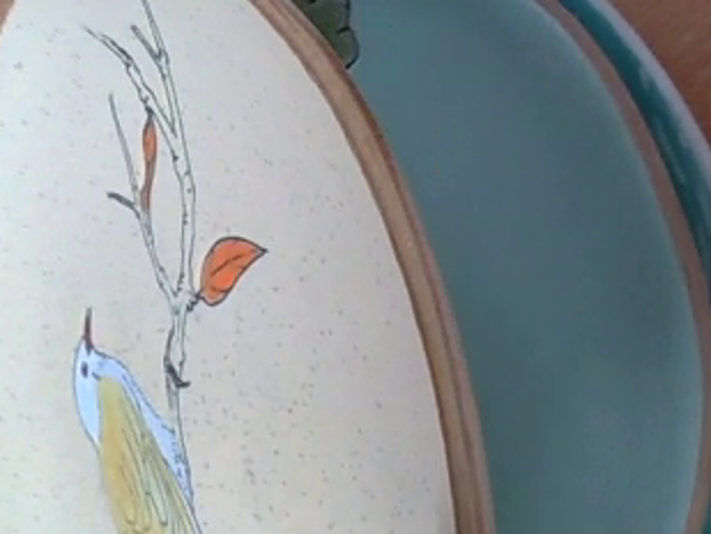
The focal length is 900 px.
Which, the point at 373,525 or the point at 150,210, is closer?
the point at 373,525

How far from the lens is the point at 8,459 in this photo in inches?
8.91

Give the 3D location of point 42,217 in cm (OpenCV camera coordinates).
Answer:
(-6.7, -1.1, 20.5)

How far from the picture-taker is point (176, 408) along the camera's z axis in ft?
0.56

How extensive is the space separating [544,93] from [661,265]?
0.04 meters

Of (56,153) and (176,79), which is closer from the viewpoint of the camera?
(176,79)

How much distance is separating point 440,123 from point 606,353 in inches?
2.07

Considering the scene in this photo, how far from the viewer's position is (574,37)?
15.0 centimetres

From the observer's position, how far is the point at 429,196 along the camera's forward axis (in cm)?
16.5

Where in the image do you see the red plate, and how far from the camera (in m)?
[622,286], 0.142 m

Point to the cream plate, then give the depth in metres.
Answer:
(173,424), 0.173 metres

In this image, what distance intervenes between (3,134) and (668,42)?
0.14m

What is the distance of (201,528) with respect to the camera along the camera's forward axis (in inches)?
6.60

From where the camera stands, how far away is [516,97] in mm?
156

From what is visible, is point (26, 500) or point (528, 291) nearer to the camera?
point (528, 291)

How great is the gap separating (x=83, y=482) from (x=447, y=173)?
0.361 feet

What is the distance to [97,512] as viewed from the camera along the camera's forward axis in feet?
0.67

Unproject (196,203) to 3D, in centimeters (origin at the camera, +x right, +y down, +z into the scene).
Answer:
(-2.7, -1.1, 16.0)

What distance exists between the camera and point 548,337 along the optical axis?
0.15 metres
